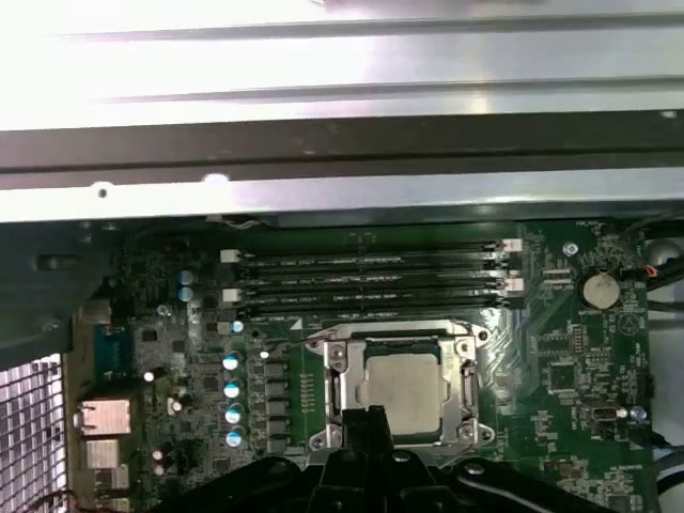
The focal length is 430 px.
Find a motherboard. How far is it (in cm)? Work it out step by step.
Location: (497, 336)
Edge pixels: (95, 372), (648, 366)
Apparent span = √((648 − 95)² + (372 − 366)²) = 553 px
True span ≈ 30.4 cm
Depth = focal length × true span ÷ apparent span = 430 × 30.4 ÷ 553 = 23.6 cm
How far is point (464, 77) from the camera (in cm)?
26.2
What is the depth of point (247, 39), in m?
0.258
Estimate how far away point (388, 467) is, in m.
0.105
